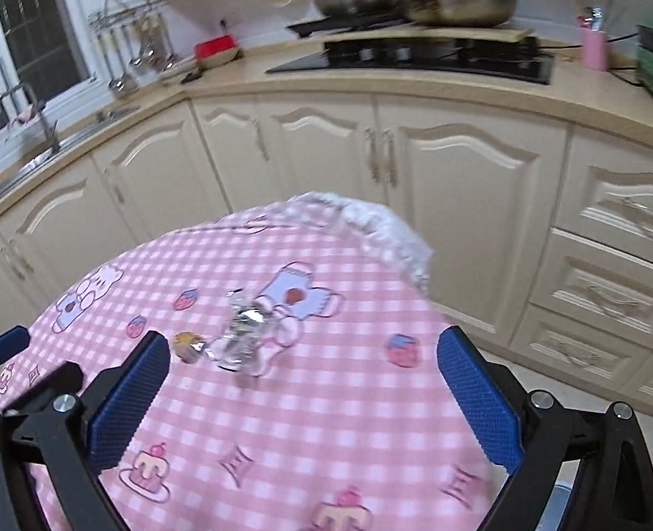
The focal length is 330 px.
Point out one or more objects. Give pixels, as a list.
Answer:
- blue bin (545, 522)

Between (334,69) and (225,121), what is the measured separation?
18.97 inches

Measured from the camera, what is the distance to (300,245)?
37.9cm

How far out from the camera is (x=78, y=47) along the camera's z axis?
106.4cm

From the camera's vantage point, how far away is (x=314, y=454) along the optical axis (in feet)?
0.68

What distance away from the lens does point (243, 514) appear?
17.8 cm

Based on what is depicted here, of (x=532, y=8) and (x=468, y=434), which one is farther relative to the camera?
(x=532, y=8)

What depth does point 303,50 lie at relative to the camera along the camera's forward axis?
1124 mm

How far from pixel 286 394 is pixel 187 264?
0.23 metres

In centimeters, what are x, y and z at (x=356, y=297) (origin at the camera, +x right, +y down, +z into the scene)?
(2.8, 3.0, 30.9)

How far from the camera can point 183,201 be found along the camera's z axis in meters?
1.23

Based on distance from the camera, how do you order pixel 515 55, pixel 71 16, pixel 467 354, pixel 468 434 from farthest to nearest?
pixel 71 16, pixel 515 55, pixel 468 434, pixel 467 354

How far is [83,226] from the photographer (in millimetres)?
939

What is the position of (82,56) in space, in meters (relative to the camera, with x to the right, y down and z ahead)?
(-1.220, -1.029, 1.100)

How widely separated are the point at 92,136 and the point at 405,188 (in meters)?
1.01

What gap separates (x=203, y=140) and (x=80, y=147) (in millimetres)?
498

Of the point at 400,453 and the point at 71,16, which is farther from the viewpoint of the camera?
the point at 71,16

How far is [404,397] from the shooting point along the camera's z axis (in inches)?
9.06
